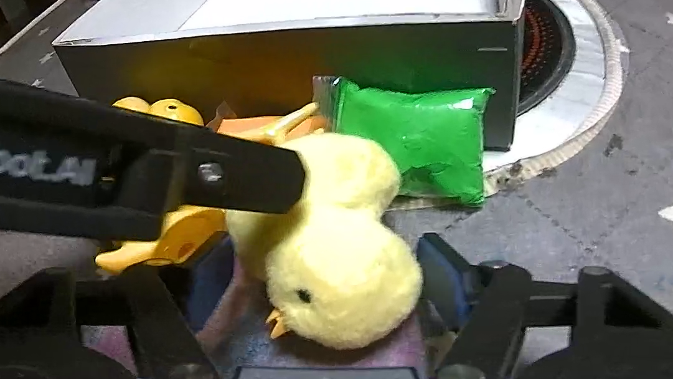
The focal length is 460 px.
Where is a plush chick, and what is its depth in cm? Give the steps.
Location: (325, 196)
Edge pixels: (300, 138), (344, 350)
Apparent size = √((344 − 300)² + (350 − 138)²) = 217 px
True size ≈ 7.6 cm
Depth = focal length × true size / apparent size = 460 × 7.6 / 217 = 16.1 cm
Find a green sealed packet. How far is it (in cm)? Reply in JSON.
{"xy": [411, 145], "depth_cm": 19.0}
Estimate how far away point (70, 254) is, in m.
0.224
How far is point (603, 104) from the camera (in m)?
0.220
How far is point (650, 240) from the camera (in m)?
0.153
